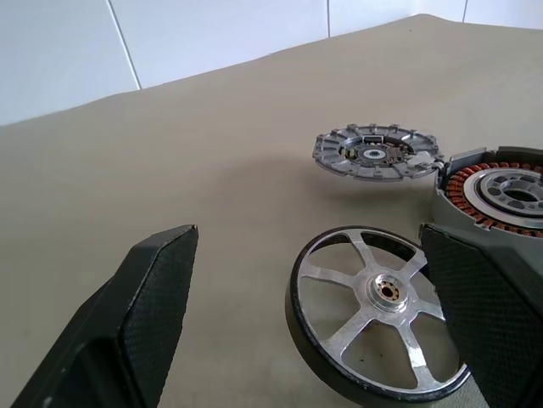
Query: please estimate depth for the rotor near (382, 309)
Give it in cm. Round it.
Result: 14 cm
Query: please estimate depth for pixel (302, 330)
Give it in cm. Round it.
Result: 13 cm
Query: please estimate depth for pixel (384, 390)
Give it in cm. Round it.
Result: 12 cm
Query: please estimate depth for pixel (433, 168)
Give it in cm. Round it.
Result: 22 cm
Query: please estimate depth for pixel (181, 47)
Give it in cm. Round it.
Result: 54 cm
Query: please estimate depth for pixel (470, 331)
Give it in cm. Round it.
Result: 8 cm
